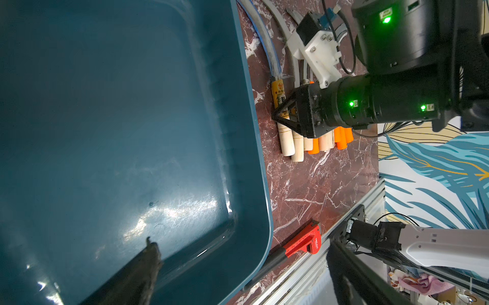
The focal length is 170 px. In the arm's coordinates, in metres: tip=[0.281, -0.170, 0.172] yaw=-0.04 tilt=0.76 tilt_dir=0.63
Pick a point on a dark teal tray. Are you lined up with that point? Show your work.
Dark teal tray: pixel (131, 154)
Spot straight below the gripper: (172, 192)
Offset right in the image ≈ -0.043 m
Offset up in the image ≈ 0.046 m
Image right, in the arm's axes = (cos(yaw), sin(yaw)) = (cos(-0.04), sin(-0.04)) = (0.999, -0.040)
Image up, in the arm's axes = (-sin(yaw), cos(yaw)) = (0.040, 0.999)
Move = offset right · image right + offset up · image up = -0.043 · (0.999, -0.040) + 0.046 · (0.040, 0.999) = (-0.041, 0.048) m
Goal = tip + move = (0.281, -0.170) + (-0.041, 0.048) = (0.240, -0.122) m
Distance to move = √((-0.041)² + 0.048²) = 0.063 m
Lined up (within 0.02 m)? 0.063 ≥ 0.02, so no
